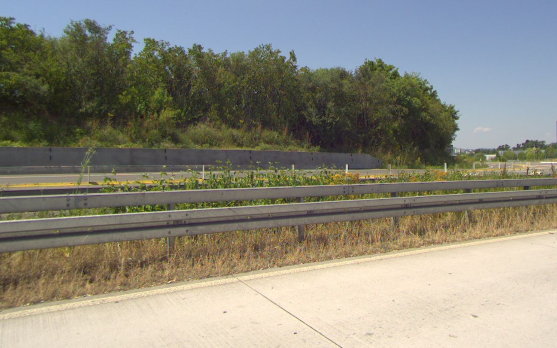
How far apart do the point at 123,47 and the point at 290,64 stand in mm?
10621

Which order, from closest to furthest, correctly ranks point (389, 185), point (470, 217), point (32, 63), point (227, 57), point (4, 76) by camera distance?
point (389, 185) → point (470, 217) → point (4, 76) → point (32, 63) → point (227, 57)

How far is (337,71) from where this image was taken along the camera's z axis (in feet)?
117

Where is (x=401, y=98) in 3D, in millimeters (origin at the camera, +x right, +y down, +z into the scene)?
(11153, -6599, 37954)

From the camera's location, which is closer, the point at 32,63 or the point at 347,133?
the point at 32,63

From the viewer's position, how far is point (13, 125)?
18.8 m

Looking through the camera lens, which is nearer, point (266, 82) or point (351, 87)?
point (266, 82)

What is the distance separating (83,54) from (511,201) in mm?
20555

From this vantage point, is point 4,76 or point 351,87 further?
point 351,87

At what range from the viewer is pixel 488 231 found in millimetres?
7604

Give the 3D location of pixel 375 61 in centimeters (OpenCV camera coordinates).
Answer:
(941, -1054, 4060)

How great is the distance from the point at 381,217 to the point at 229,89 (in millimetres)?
21280

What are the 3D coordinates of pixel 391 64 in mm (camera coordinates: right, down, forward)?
(11392, -10639, 42011)

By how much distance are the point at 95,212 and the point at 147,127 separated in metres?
16.1

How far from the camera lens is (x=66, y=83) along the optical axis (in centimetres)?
2085

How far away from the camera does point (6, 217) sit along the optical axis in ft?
18.7

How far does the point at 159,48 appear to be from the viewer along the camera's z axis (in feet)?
81.1

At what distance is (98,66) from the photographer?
879 inches

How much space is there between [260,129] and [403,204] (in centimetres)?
1921

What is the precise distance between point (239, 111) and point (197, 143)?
5.23 m

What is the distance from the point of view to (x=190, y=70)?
25.6 metres

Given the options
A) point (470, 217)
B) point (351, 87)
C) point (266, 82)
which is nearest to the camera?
point (470, 217)

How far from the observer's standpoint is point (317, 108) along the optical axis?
28780 millimetres
